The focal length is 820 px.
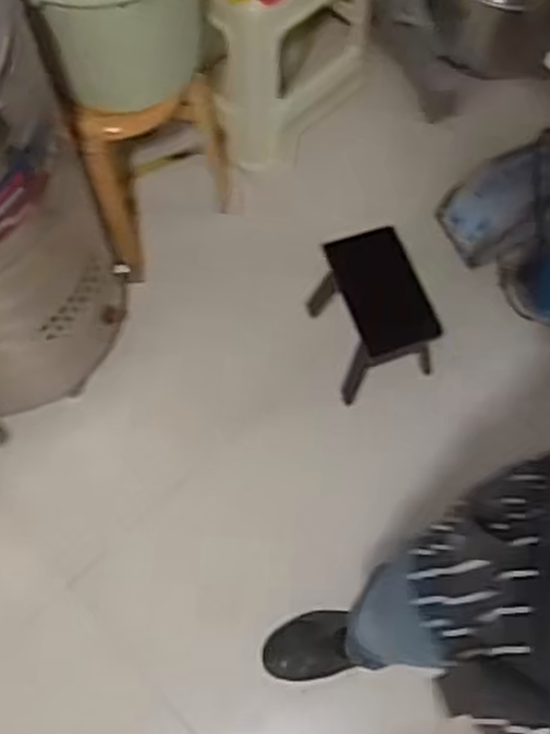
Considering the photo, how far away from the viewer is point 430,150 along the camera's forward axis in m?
1.793

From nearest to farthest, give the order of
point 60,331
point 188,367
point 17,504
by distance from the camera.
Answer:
point 60,331, point 17,504, point 188,367

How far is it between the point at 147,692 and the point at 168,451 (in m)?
0.400

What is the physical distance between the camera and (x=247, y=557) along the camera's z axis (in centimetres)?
152.9

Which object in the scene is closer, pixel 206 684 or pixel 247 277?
pixel 206 684

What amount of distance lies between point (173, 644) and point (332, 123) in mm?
1063

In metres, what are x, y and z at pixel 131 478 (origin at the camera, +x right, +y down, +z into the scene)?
(-0.257, 0.197, 1.547)

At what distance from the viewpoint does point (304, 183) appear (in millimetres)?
1771

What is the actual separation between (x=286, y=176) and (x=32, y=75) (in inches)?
27.40

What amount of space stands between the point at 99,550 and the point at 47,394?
0.289 metres

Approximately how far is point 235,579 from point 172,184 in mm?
811

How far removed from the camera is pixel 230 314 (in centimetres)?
173.1

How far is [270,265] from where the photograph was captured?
5.841 feet

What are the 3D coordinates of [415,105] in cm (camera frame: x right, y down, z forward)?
(31.2, -58.2, 176.8)

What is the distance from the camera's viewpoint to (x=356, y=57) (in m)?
1.690

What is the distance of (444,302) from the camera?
1.828 metres

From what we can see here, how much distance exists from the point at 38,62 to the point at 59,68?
37mm

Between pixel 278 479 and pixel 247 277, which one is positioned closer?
pixel 278 479

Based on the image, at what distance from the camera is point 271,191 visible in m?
1.772

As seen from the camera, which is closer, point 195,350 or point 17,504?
point 17,504

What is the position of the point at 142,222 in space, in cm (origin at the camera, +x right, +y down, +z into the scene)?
(-27.9, -30.4, 173.1)

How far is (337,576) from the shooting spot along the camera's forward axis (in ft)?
5.015

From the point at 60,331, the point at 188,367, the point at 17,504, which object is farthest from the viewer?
the point at 188,367
